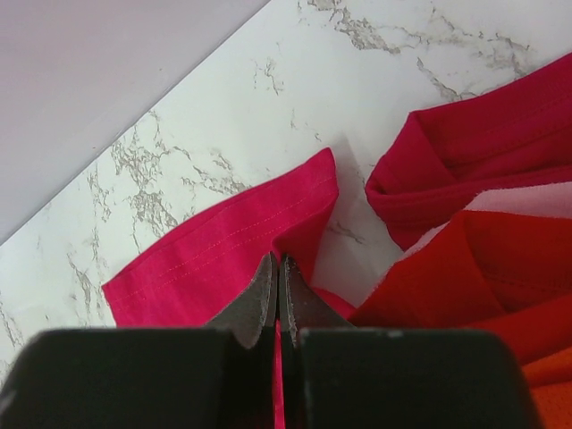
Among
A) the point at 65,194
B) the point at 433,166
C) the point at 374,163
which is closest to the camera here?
the point at 433,166

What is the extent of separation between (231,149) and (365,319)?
0.397ft

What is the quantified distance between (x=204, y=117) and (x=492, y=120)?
0.149m

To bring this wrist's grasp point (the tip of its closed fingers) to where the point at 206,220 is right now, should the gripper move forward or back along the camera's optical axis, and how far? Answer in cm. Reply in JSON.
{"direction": "forward", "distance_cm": 5.4}

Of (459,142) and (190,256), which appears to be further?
(190,256)

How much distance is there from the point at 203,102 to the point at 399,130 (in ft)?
0.386

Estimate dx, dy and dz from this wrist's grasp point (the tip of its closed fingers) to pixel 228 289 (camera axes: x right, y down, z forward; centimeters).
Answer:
(-2.9, 2.0, 4.5)

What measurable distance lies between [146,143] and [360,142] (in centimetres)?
15.0

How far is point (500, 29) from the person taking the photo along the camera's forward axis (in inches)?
5.03

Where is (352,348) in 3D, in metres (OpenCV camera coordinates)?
(0.006, 0.013, 0.033)

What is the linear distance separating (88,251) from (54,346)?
0.272 m

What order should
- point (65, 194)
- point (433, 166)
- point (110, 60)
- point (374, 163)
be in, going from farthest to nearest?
1. point (65, 194)
2. point (110, 60)
3. point (374, 163)
4. point (433, 166)

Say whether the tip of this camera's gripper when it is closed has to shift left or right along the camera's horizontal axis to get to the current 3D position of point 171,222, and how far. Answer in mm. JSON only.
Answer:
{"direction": "left", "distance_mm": 70}

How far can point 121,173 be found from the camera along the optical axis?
24.8cm

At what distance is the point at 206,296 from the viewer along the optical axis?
0.201 metres

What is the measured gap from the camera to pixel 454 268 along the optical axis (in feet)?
0.325

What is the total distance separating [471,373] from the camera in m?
0.031

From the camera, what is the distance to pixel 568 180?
101 millimetres

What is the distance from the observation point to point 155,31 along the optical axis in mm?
176

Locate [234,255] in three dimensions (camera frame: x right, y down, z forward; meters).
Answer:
(-0.027, 0.022, 0.191)

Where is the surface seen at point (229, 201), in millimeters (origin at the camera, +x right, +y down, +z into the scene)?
(-31, -8, 195)

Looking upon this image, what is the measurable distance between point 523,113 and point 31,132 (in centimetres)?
25.9

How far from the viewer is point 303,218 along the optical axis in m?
0.168

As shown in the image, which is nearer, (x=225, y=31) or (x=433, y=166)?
(x=433, y=166)

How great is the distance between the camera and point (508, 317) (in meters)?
0.085

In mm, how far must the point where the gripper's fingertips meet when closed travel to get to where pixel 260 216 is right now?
42
